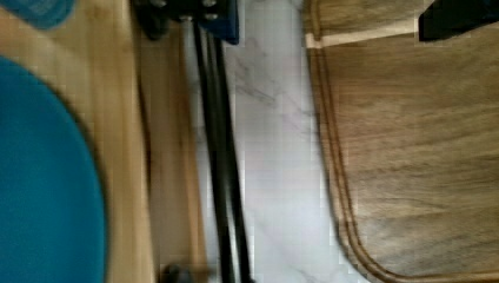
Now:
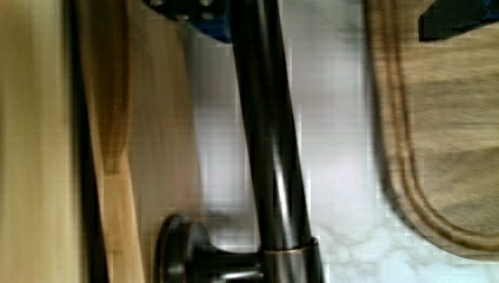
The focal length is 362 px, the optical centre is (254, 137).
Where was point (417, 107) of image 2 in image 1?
[354, 187]
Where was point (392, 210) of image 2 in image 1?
[345, 257]
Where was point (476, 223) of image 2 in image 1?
[399, 268]
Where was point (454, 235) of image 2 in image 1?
[385, 276]
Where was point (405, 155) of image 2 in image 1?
[349, 219]
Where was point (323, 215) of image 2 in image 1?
[297, 263]
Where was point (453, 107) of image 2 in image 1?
[379, 188]
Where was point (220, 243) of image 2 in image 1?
hidden
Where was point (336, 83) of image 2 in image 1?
[303, 170]
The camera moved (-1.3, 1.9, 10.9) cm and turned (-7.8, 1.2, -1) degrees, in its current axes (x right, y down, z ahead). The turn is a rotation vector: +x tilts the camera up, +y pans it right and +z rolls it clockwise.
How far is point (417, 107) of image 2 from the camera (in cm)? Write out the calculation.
Same point in image 1: (354, 187)
Lens distortion: small
Corrected for the turn = (354, 187) rotated by (7.8, -1.2, 1) degrees = (345, 139)
Shift in x = 345 - 417 = -72 px
Pixels from centre = 345 - 254 = 91 px
Depth = (focal length * move right - pixels from centre * move ahead) / shift = (362 * (-1.3) - 91 * 10.9) / (-72) = (-470.6 - 991.9) / (-72) = -1462.5 / (-72) = 20.3 cm
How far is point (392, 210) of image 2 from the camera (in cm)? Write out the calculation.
Same point in image 1: (345, 257)
Lens distortion: small
Corrected for the turn = (345, 257) rotated by (7.8, -1.2, 1) degrees = (332, 205)
Shift in x = 332 - 392 = -60 px
Pixels from centre = 332 - 254 = 78 px
Depth = (focal length * move right - pixels from centre * move ahead) / shift = (362 * (-1.3) - 78 * 10.9) / (-60) = (-470.6 - 850.2) / (-60) = -1320.8 / (-60) = 22.0 cm
